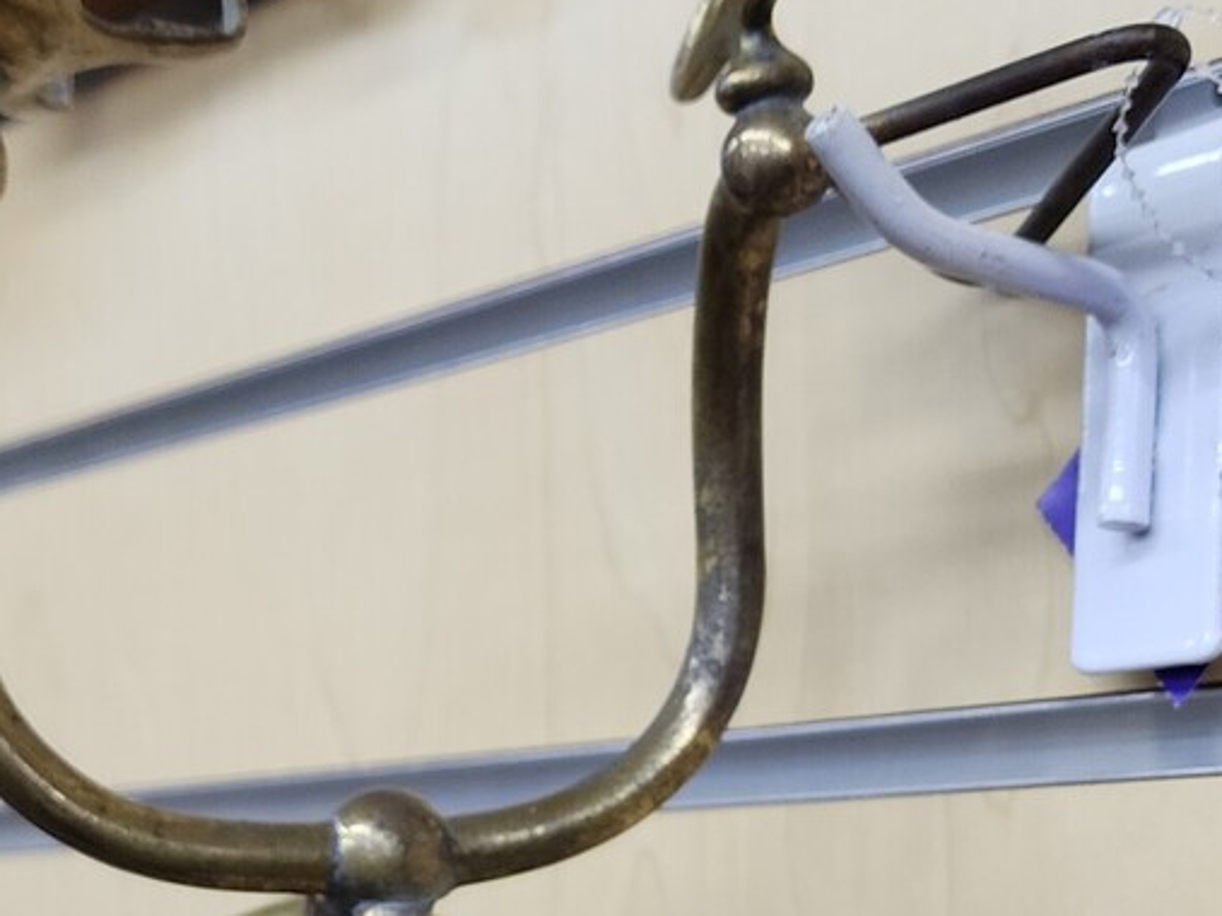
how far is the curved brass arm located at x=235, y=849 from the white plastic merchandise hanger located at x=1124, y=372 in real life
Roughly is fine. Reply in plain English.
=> As the crow flies, the white plastic merchandise hanger located at x=1124, y=372 to the curved brass arm located at x=235, y=849 is 11 cm.
